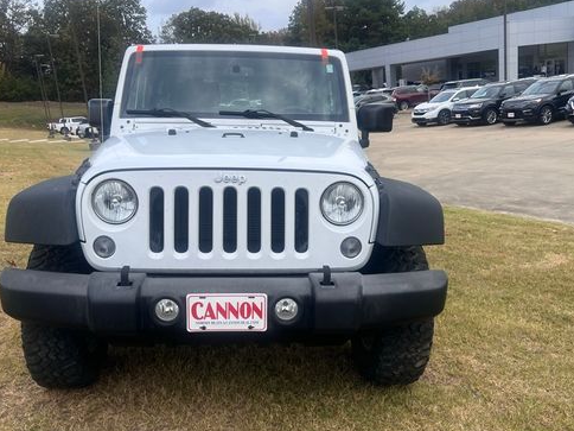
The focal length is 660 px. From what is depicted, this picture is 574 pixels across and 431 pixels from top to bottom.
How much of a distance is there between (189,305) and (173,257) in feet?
0.80

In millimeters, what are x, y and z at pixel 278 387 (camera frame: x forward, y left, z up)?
(3426, 47, -902)

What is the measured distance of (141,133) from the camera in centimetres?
380

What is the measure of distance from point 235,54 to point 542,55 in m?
56.6

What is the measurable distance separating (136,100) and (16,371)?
175 cm

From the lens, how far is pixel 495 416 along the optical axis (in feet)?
10.3

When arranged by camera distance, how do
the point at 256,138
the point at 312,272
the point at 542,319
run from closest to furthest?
the point at 312,272
the point at 256,138
the point at 542,319

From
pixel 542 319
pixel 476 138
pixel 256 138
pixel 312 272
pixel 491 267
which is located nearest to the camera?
pixel 312 272

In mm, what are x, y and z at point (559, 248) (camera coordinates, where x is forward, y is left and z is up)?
(6278, -2586, -317)

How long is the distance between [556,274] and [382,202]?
123 inches

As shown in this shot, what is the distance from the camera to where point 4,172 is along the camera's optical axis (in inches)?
550

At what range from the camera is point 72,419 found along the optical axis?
10.2 ft

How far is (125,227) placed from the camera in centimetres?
282

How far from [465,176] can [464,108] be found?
14.6 m

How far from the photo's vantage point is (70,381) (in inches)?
129

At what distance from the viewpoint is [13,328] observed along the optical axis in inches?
167

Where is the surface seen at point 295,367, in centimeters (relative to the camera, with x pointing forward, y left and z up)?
(369, -5, -86)

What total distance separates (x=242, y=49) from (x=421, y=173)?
32.8ft

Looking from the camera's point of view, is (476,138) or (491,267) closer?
(491,267)

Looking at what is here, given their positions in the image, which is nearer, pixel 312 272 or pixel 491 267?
pixel 312 272

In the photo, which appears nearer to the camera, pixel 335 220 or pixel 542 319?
pixel 335 220

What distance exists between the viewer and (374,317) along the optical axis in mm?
2736

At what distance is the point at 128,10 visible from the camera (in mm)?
67093
